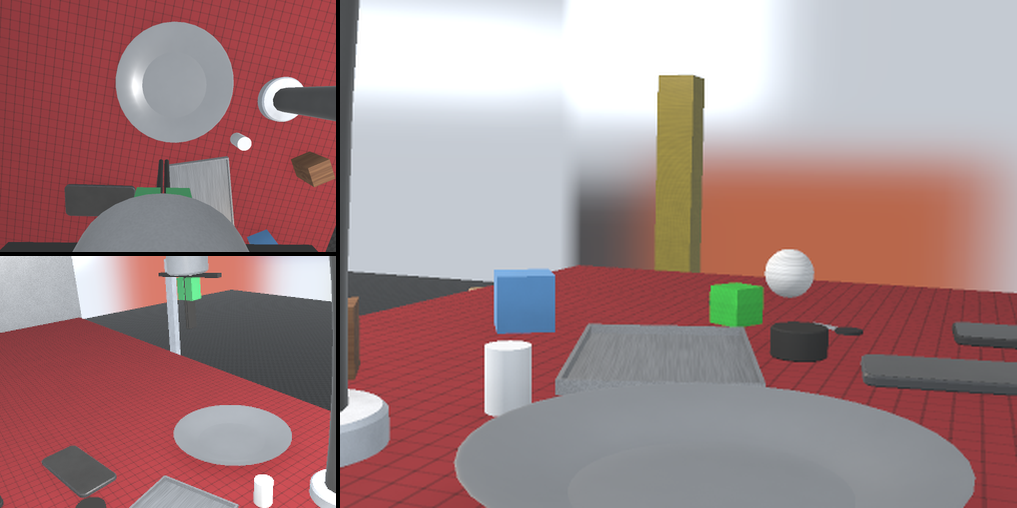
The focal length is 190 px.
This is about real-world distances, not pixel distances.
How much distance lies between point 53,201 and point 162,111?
315 millimetres

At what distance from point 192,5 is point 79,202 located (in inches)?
18.48

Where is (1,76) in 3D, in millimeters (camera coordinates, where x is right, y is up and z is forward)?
(-329, 98, 371)

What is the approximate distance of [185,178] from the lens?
417 mm

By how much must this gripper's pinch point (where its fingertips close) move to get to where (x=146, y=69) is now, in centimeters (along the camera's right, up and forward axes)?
(-4.0, 14.8, 21.7)

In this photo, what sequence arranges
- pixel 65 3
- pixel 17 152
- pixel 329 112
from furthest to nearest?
pixel 17 152, pixel 65 3, pixel 329 112

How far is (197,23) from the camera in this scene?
14.38 inches

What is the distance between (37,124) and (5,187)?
0.533ft

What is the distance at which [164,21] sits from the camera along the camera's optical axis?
363 mm

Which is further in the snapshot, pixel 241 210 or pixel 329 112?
pixel 241 210

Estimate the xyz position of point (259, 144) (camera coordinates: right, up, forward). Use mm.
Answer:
(202, -41, 412)

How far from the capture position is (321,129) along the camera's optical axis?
0.410 metres

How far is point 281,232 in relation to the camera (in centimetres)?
45.2

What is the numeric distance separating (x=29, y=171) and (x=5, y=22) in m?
0.299

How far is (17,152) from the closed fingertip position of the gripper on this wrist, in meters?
0.398

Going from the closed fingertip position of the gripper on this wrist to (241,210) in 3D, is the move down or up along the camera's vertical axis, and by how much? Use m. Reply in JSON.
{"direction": "down", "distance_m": 0.160}

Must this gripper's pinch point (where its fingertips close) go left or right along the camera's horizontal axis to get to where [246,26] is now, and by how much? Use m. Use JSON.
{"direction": "right", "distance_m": 0.156}

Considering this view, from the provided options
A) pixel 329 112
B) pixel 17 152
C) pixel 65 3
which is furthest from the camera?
pixel 17 152

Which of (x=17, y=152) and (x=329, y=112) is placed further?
(x=17, y=152)

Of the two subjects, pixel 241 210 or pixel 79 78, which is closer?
pixel 79 78

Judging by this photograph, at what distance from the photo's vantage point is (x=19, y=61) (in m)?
0.367

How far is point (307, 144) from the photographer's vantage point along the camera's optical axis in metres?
0.415

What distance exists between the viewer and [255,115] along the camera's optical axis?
15.76 inches

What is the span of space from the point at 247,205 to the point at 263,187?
0.056 meters

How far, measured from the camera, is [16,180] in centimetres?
40.9

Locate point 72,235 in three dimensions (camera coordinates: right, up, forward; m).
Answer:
(-0.221, -0.255, 0.437)
